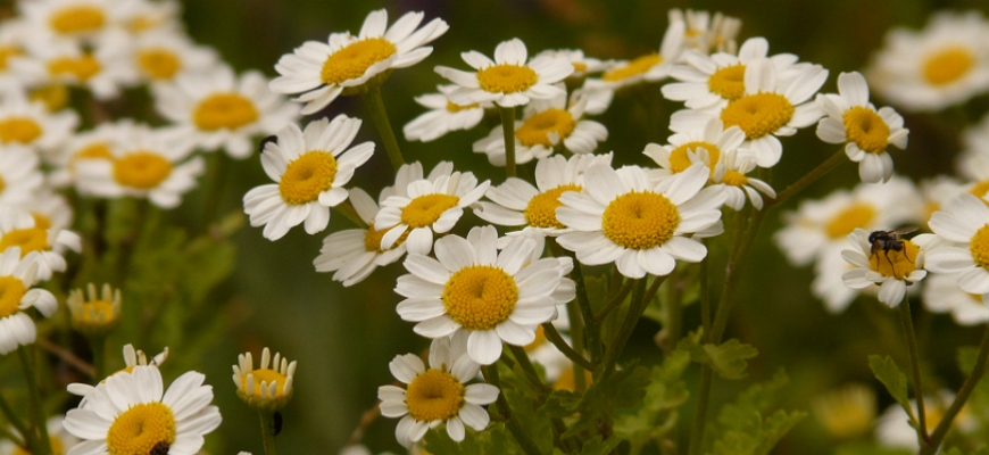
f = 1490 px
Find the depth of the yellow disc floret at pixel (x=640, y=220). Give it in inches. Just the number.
6.6
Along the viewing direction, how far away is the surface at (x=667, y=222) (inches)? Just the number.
6.6
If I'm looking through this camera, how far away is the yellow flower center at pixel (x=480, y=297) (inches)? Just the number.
6.5
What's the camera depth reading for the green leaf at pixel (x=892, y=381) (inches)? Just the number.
7.1
